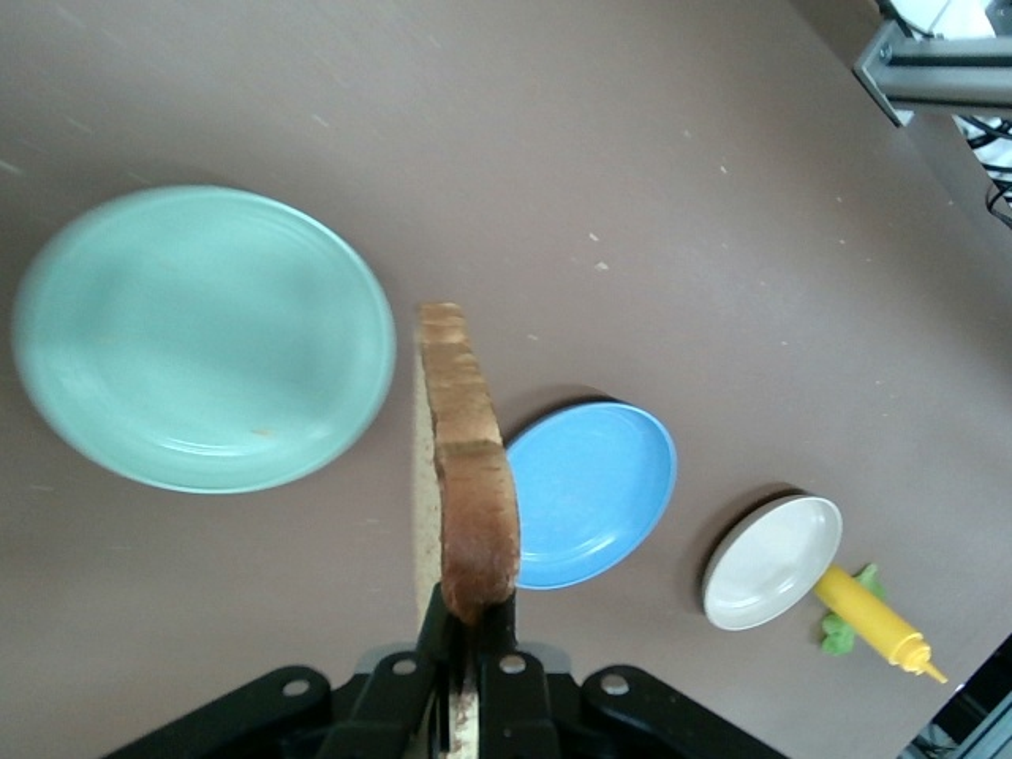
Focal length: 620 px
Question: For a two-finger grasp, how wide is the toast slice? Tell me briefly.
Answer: About 17 millimetres, judging by the image.

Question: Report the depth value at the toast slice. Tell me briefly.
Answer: It's roughly 137 millimetres from the lens.

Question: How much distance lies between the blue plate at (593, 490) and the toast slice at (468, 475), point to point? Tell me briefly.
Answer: ~454 millimetres

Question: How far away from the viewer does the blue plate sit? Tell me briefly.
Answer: The camera is 575 millimetres from the blue plate.

